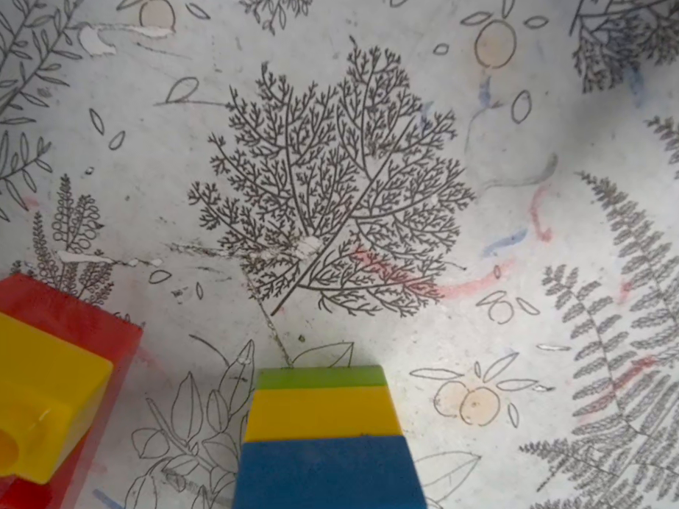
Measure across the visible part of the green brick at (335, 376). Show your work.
Real size ≈ 3.1 cm
Opposite edges: (257, 379), (384, 375)
Apparent size = √((384 - 257)² + (379 - 375)²) = 127 px
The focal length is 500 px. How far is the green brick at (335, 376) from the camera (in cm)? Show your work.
Distance from the camera = focal length · real size / apparent size = 500 · 3.1 / 127 = 12.2 cm
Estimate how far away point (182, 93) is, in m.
0.108
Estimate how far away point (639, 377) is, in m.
0.128
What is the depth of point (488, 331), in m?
0.124
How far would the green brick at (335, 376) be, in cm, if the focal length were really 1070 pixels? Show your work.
Distance from the camera = focal length · real size / apparent size = 1070 · 3.1 / 127 = 26.1 cm
